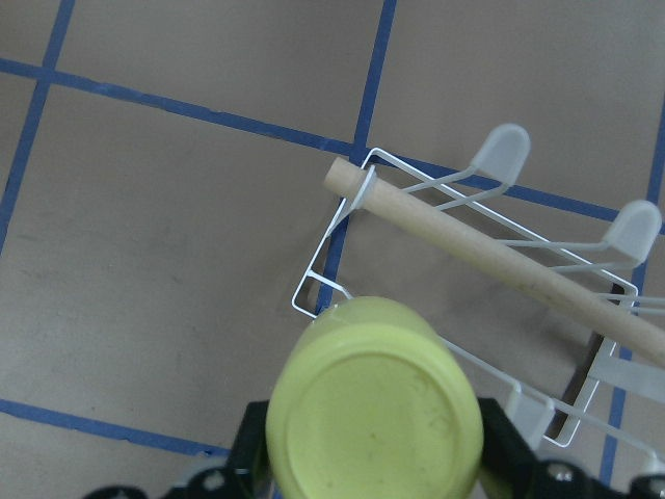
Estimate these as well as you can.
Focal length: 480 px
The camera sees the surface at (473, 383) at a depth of 0.358m.
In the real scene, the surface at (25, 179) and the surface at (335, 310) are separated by 0.291m, point to point.
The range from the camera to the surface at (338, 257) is 0.359m.
